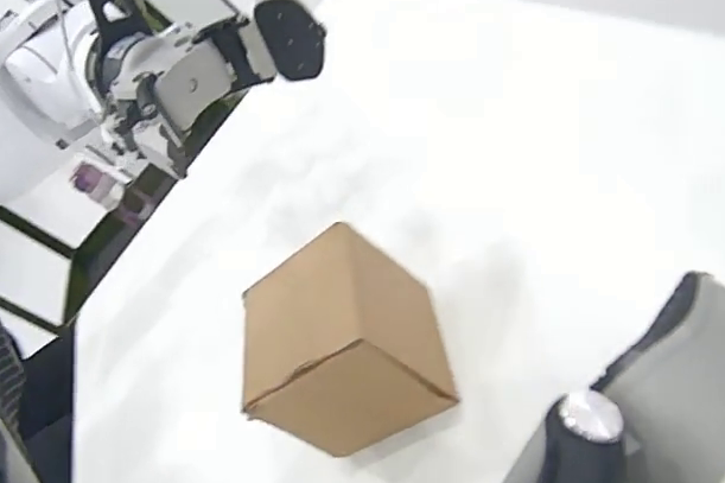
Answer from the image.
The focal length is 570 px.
width of the carton - 11.9cm
viewer distance to the carton - 25.8cm
